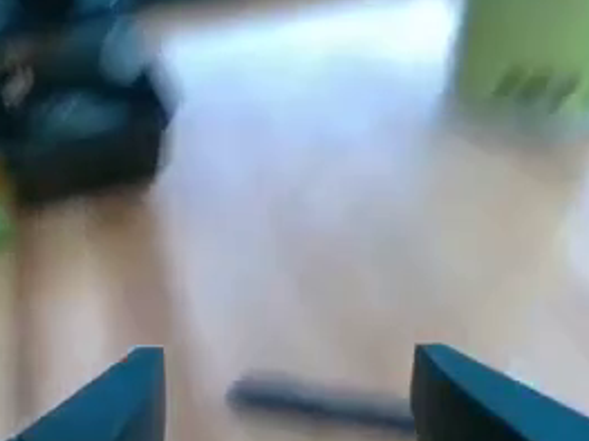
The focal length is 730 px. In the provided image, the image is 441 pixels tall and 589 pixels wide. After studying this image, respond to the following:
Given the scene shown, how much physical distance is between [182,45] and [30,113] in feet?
0.558

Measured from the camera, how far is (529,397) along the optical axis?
0.087 metres

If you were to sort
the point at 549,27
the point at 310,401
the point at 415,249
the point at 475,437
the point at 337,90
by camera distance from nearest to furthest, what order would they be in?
the point at 475,437 < the point at 310,401 < the point at 415,249 < the point at 549,27 < the point at 337,90

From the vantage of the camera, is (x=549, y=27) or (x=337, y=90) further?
(x=337, y=90)

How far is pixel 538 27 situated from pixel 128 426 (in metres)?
0.404

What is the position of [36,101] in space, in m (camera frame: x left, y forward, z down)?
(0.167, 0.459, -0.077)

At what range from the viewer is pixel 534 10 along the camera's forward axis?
420 millimetres

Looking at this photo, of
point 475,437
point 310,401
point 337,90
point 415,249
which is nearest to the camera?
point 475,437

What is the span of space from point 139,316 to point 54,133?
0.135 m

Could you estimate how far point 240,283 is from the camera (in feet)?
1.229

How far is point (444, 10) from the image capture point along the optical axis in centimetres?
62.1

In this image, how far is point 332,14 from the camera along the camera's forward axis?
2.032 feet

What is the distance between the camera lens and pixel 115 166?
1.366ft

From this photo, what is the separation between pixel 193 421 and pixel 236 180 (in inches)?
6.90

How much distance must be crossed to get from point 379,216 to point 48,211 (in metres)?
0.194

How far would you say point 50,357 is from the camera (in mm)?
336

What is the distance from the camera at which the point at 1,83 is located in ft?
1.584

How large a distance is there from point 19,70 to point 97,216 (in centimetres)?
14.9

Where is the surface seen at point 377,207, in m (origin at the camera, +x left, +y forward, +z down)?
(-0.046, 0.421, -0.007)

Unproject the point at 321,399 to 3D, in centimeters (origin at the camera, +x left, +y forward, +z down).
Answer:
(-1.1, 31.5, 7.8)

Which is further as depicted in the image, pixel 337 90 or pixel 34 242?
pixel 337 90

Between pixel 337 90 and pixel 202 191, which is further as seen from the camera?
pixel 337 90

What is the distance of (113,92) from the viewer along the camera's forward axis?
0.438 meters
